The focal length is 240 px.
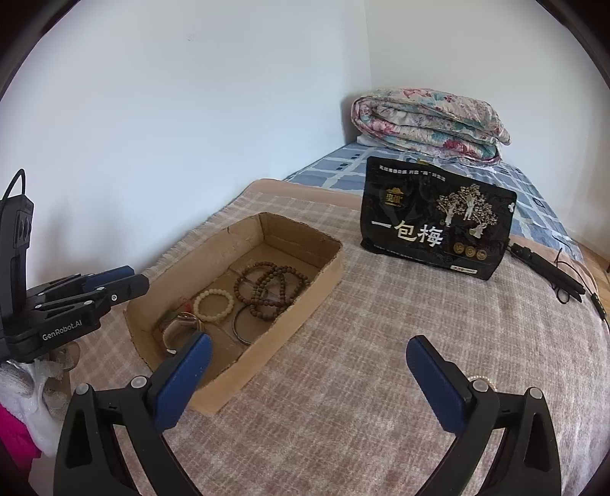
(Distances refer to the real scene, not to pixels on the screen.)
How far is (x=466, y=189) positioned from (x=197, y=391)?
1.258 feet

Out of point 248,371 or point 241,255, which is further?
point 241,255

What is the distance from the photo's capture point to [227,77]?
392mm

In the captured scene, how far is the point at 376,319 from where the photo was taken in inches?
10.90

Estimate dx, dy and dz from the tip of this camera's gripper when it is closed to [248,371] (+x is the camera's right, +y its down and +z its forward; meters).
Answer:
(-0.059, 0.068, 0.081)

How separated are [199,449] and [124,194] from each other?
0.410 m

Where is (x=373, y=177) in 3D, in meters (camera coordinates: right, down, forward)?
(0.096, -0.127, 0.316)

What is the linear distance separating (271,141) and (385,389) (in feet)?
2.169

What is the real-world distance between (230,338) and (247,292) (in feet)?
0.251

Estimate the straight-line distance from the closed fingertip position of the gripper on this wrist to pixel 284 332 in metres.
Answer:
0.119

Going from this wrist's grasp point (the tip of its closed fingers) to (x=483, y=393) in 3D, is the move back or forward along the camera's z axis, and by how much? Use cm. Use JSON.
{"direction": "back", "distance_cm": 7.5}

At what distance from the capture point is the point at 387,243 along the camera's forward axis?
1.147 feet

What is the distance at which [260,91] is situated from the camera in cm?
49.5

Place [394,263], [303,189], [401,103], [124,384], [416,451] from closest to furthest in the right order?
[416,451], [124,384], [394,263], [303,189], [401,103]

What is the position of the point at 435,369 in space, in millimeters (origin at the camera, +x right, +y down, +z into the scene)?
(50, 41, 76)

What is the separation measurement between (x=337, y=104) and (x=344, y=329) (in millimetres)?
999

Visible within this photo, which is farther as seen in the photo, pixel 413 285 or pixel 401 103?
pixel 401 103

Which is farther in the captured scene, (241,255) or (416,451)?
(241,255)

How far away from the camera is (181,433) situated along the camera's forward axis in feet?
0.579

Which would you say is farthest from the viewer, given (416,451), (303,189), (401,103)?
(401,103)

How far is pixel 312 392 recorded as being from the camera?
0.704 ft

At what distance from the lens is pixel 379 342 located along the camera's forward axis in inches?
9.99

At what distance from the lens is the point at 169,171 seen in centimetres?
38.2

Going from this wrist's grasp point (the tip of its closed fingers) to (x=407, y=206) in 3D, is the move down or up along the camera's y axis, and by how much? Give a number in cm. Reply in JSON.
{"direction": "up", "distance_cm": 12.1}

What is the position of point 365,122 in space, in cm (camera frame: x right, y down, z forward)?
(26.3, -65.0, 90.4)

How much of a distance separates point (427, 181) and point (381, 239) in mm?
117

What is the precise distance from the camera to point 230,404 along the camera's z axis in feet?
0.679
